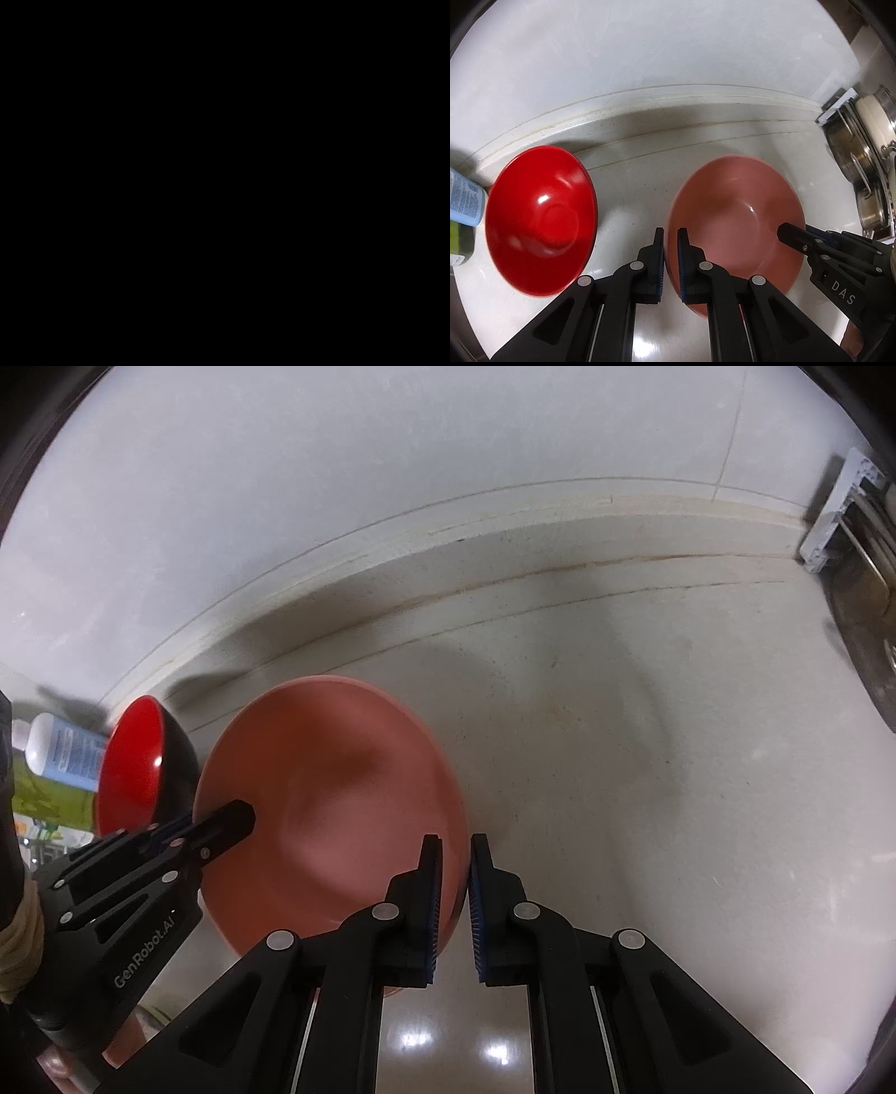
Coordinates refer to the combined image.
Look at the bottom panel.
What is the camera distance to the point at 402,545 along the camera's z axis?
6.54 inches

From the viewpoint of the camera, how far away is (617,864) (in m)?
0.145

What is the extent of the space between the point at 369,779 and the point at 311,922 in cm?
7.4

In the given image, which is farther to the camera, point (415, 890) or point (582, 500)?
point (582, 500)

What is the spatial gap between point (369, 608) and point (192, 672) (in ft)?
0.482

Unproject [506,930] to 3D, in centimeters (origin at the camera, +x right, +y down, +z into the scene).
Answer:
(1.2, 4.2, 7.2)

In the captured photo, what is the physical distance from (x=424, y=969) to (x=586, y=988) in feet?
0.112

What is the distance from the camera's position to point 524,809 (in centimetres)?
16.1

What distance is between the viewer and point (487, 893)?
83 millimetres

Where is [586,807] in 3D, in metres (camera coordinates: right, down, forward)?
(0.064, 0.027, 0.155)

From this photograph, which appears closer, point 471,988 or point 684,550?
point 471,988

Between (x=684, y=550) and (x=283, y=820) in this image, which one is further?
(x=684, y=550)

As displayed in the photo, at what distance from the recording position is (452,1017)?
13.6 cm

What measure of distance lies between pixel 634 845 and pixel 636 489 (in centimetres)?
20.6

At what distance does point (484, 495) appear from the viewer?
0.150 metres

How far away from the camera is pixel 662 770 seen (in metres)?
0.152

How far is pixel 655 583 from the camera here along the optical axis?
0.181 meters
